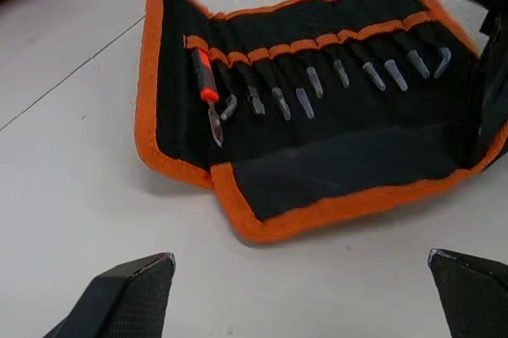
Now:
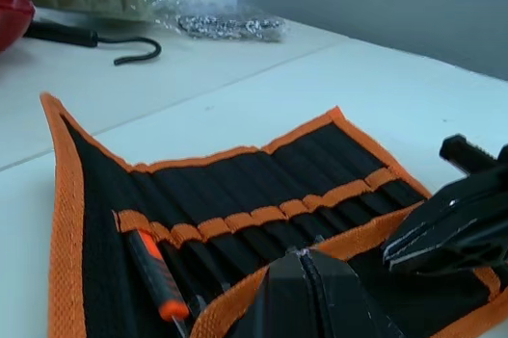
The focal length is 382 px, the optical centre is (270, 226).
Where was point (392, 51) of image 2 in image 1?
out of view
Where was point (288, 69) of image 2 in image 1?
out of view
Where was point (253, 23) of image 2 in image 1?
out of view
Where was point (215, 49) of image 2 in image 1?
out of view
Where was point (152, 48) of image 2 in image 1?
out of view
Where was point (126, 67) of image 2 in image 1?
out of view
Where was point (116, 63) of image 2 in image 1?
out of view
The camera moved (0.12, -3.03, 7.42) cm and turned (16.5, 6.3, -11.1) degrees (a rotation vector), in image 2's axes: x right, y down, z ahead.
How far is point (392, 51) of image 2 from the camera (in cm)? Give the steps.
In image 1: out of view, so can't triangulate
Depth by eye ≈ 57.5 cm
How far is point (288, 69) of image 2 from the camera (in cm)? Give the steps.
In image 1: out of view, so can't triangulate
Depth by eye ≈ 42.2 cm
